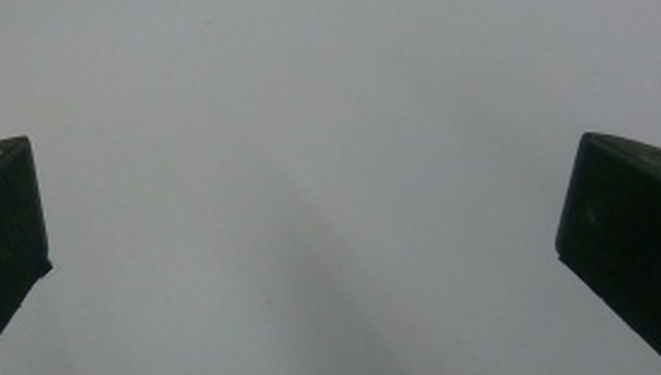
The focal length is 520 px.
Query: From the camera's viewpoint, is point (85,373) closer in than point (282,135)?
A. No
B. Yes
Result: B.
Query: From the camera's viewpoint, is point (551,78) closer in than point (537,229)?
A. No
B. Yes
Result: A.
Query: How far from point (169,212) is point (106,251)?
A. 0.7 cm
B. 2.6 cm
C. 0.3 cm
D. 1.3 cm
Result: B.
